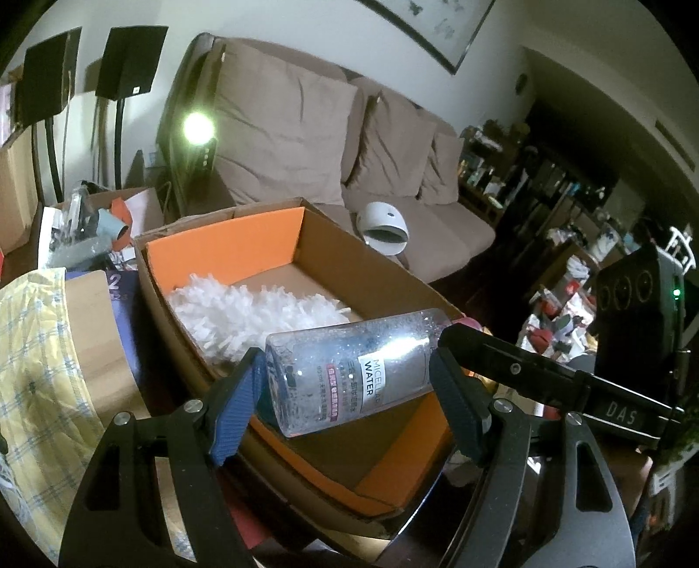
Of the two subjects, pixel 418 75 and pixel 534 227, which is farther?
pixel 534 227

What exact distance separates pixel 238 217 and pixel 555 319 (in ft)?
4.78

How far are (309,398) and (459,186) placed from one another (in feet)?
6.94

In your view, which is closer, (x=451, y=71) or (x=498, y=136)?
(x=451, y=71)

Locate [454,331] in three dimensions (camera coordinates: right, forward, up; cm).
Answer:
(5.0, 11.8, -2.4)

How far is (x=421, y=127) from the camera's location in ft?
3.98

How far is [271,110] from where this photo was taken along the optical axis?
66.9 cm

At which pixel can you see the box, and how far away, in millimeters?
(305, 261), 417 millimeters

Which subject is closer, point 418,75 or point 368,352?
point 368,352

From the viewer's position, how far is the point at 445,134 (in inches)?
55.90

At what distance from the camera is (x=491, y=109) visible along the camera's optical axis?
6.844 ft

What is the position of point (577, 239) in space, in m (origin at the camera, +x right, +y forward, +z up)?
(1.777, 1.495, 0.321)

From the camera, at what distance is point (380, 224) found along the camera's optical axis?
2.670ft

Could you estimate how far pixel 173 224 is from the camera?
241 millimetres

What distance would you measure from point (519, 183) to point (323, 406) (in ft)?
12.59

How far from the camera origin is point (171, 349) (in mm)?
195

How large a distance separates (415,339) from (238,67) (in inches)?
33.27

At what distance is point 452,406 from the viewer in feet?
0.28
